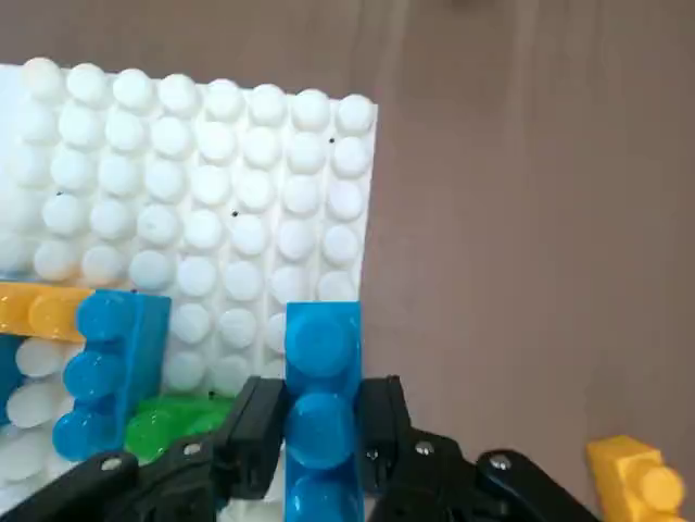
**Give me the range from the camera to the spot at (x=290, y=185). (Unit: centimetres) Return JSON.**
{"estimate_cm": 29.0}

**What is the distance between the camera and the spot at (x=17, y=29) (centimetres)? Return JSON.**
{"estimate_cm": 32.5}

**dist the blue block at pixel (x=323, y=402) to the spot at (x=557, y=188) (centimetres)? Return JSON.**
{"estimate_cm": 29.1}

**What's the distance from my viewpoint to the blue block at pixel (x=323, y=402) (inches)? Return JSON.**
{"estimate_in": 5.1}

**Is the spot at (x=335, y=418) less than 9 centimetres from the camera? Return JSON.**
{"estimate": false}

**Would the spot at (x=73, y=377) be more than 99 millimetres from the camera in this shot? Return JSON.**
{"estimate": true}

